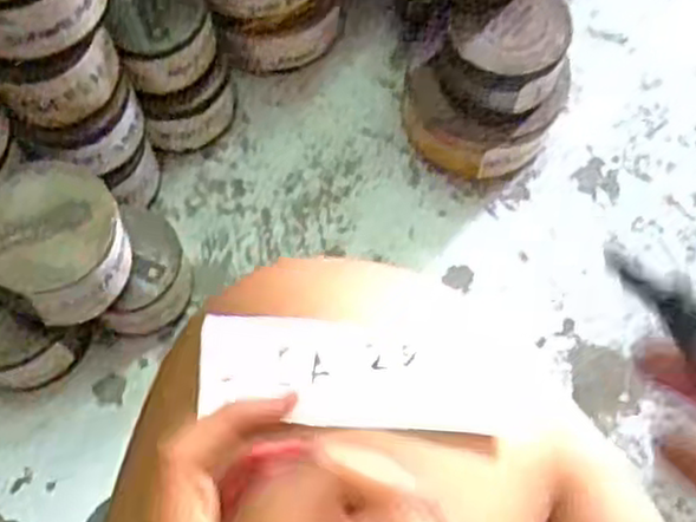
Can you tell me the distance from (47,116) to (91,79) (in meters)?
0.03

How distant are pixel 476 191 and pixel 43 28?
281mm

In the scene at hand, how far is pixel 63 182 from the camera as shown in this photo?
45.7 centimetres

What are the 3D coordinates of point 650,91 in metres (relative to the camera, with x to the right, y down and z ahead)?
(0.203, -0.114, 0.604)

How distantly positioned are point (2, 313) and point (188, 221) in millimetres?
129

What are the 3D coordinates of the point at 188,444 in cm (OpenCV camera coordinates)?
(-3.7, 4.3, 20.7)

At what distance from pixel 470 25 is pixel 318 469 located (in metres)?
0.36

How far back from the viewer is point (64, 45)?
0.42 m

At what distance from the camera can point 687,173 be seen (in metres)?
0.58

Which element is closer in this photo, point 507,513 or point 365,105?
point 507,513

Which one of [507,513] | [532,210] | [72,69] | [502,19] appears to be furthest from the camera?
[532,210]

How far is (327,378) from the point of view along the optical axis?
0.883 feet

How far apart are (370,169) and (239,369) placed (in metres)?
0.33

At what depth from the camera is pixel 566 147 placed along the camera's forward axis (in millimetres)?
588

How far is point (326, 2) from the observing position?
57.9 cm

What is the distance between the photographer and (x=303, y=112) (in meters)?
0.59

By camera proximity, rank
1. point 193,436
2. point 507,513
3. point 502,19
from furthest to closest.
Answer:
point 502,19 → point 507,513 → point 193,436

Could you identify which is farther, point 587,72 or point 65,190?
point 587,72

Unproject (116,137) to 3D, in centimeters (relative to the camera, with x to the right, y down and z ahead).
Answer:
(-12.9, -6.9, 49.3)

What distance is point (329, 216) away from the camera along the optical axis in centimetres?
56.8

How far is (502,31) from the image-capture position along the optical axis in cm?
49.4

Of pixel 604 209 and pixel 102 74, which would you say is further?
pixel 604 209

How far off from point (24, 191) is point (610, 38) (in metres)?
0.40
